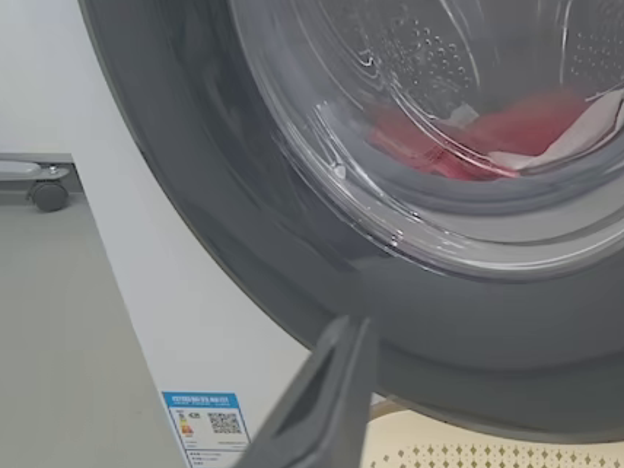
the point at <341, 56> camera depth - 49.7 cm.
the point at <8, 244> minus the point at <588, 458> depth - 67.6 cm.
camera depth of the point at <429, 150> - 50.4 cm.
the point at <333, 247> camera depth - 48.0 cm.
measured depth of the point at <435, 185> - 49.6 cm.
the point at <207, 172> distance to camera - 48.1 cm.
